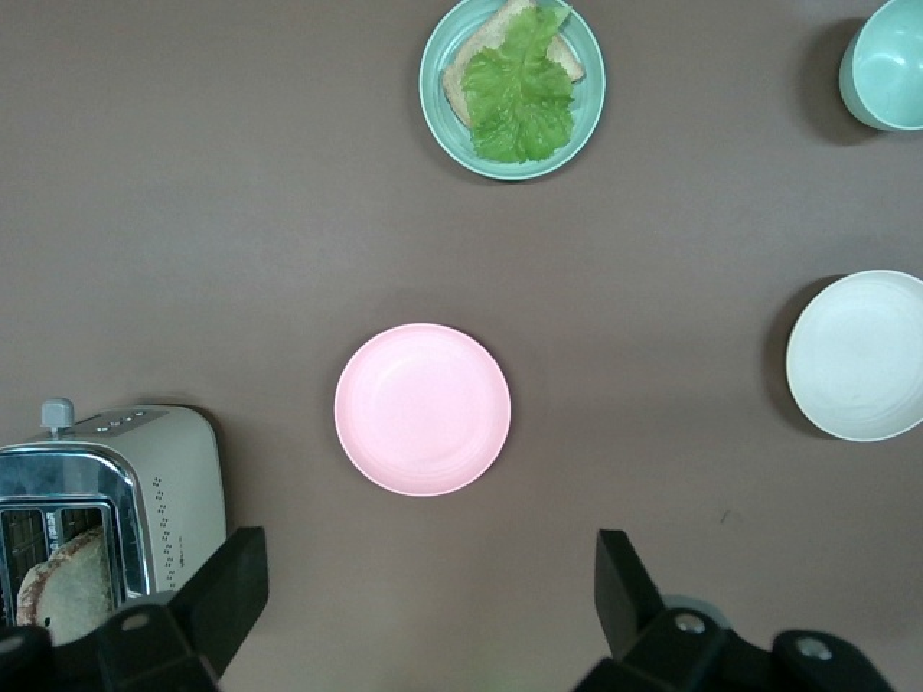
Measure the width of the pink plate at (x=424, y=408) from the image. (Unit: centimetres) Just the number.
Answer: 20.4
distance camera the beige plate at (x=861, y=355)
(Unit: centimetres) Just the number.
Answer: 64.4
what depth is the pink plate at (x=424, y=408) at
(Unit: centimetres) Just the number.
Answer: 65.5
